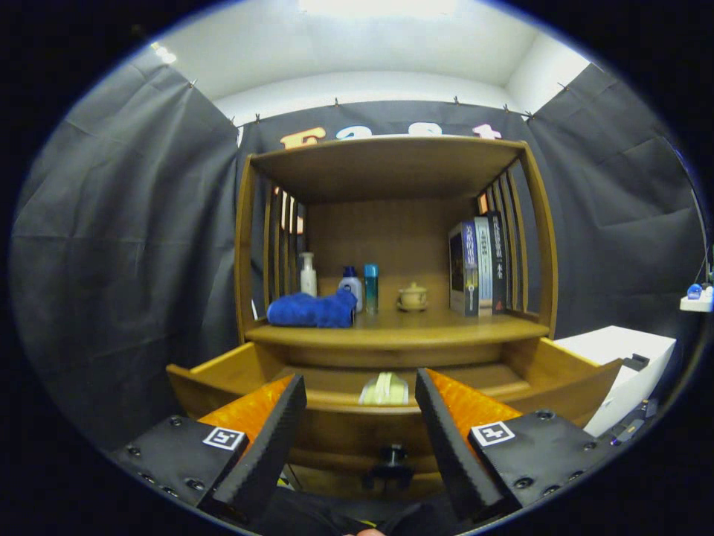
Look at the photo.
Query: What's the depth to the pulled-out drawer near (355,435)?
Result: 16.8 centimeters.
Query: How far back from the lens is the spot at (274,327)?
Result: 46.3 centimeters.
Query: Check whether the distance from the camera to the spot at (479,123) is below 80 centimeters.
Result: No.
